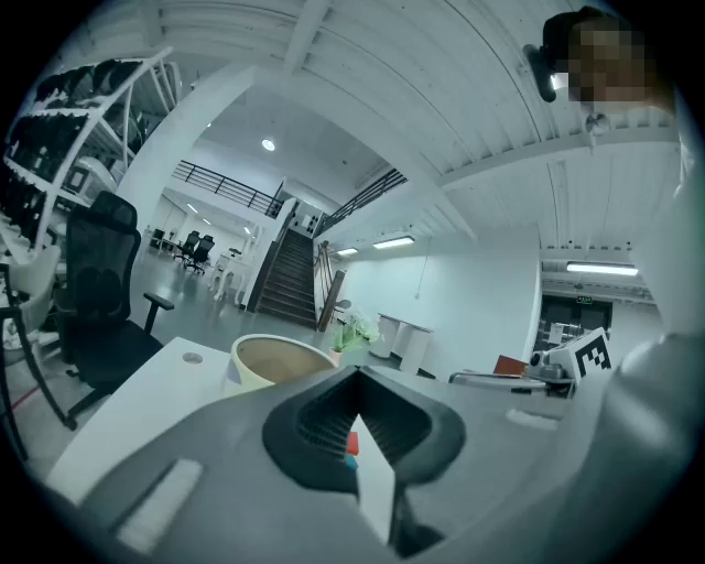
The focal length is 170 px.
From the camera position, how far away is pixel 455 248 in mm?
2594

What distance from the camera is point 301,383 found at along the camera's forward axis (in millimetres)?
75

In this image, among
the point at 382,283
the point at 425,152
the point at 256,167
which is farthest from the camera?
the point at 256,167

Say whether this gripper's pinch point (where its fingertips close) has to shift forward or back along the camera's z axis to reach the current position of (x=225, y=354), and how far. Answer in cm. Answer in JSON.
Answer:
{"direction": "forward", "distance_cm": 31.3}

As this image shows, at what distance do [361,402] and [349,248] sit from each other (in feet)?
14.76

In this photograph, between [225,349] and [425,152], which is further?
[425,152]

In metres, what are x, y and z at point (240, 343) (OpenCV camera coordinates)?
(-0.179, 0.092, 0.224)

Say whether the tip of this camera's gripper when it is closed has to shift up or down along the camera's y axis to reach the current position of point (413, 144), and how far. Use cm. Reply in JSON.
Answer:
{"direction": "up", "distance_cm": 157.3}

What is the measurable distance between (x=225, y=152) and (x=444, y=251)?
6.67m

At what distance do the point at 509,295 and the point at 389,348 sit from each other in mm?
2031

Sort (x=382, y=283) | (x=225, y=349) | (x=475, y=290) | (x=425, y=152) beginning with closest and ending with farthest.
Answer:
(x=225, y=349), (x=425, y=152), (x=475, y=290), (x=382, y=283)

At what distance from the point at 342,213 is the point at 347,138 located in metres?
2.01

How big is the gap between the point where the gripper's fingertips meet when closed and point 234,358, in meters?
0.17

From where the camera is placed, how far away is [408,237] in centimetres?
271.0

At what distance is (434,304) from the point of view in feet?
8.49

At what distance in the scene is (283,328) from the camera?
240.1 cm

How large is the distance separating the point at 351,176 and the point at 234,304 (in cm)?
489.2

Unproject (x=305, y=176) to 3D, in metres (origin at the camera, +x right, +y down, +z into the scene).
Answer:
(-1.593, -3.502, 4.734)

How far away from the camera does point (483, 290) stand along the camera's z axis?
2.04 metres

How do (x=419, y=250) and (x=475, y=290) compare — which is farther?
(x=419, y=250)

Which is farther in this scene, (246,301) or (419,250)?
(419,250)

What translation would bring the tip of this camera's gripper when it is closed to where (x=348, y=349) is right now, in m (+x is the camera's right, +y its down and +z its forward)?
(-0.028, 0.161, 0.414)

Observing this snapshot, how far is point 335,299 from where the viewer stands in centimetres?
308.2

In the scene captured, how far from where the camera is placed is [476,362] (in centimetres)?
178.6

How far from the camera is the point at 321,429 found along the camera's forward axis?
0.06 m

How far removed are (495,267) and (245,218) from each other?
19.953 feet

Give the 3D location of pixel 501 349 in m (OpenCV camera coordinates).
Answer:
(1.842, 0.820, 1.607)
